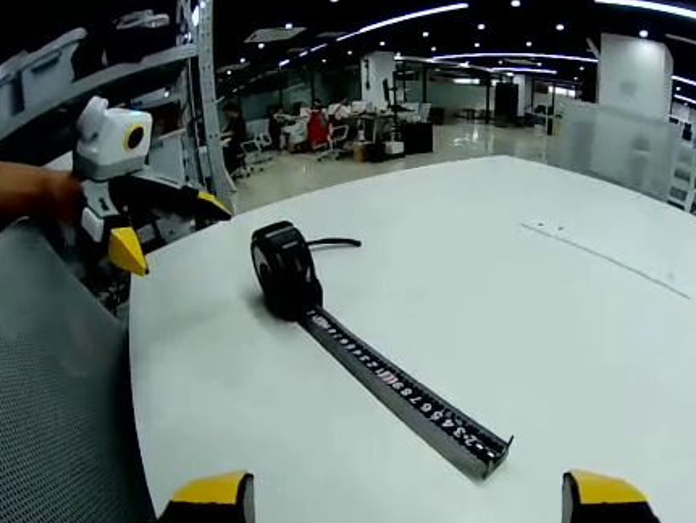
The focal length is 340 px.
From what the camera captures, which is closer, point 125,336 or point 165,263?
point 125,336

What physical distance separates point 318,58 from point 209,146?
19.517 feet

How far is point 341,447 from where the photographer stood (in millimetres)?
200

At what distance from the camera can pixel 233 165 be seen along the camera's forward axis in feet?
15.39

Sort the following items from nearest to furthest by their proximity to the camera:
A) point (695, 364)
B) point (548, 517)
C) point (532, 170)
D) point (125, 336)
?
point (548, 517) → point (695, 364) → point (125, 336) → point (532, 170)

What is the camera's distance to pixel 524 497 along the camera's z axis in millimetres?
143

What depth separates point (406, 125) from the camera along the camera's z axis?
15.720 feet

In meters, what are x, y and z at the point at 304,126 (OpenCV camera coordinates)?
(-0.797, -2.278, 5.449)

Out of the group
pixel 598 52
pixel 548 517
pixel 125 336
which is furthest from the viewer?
pixel 598 52

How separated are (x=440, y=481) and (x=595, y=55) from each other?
21.259 ft

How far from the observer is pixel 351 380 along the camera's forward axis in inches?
10.04

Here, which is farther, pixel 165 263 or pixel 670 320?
pixel 165 263

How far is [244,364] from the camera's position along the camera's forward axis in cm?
28.8

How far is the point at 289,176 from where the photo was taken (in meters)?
4.32

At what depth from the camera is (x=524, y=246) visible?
0.43 metres

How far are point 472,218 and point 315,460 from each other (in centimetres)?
45.8

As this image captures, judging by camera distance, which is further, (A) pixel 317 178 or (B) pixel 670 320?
(A) pixel 317 178

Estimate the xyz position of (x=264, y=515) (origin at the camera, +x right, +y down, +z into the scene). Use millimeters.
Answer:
(-59, 148, 160)

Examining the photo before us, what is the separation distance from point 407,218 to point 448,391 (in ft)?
1.20

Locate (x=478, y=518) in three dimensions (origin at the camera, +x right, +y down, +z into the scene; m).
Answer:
(0.068, 0.142, 0.139)

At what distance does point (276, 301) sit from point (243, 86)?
6.68 m

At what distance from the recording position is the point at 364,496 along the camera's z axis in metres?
0.17

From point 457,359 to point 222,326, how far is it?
0.24 metres
